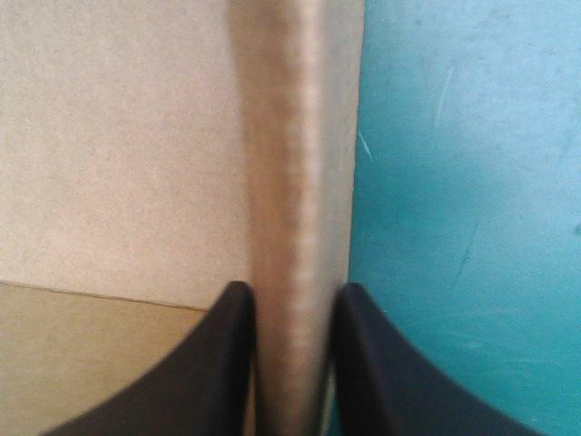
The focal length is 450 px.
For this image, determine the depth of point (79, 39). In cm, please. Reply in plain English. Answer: The depth of point (79, 39) is 16.6 cm.
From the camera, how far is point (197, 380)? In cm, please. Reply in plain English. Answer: Point (197, 380) has a depth from the camera of 7.4 cm.
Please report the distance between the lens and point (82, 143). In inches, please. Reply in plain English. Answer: Along the camera's viewing axis, point (82, 143) is 7.1 in out.
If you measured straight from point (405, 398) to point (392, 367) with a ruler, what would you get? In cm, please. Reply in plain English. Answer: distance from point (405, 398) to point (392, 367) is roughly 1.0 cm
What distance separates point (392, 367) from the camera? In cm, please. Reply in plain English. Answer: From the lens, point (392, 367) is about 7.9 cm away.
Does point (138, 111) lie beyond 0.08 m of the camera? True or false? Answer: true
